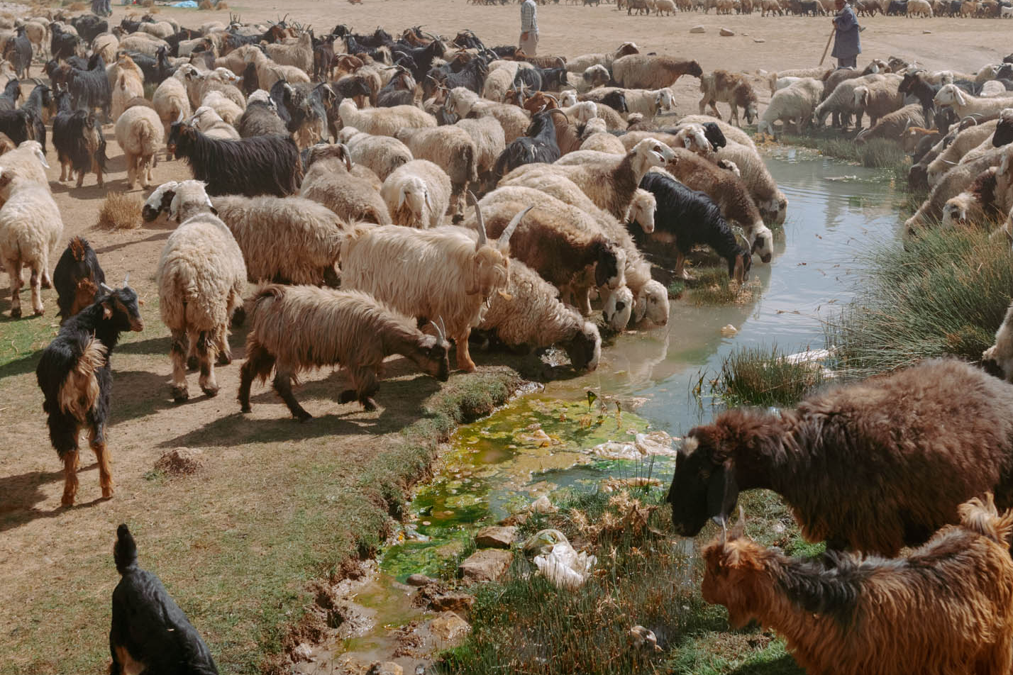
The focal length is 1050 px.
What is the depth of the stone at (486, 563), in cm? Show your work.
Edge pixels: (459, 566), (511, 563)
Physical span ≈ 30.1 cm
Apparent span = √((511 − 459)² + (566 − 563)²) = 52 px
Depth = focal length × physical span / apparent span = 1050 × 30.1 / 52 = 607.8 cm
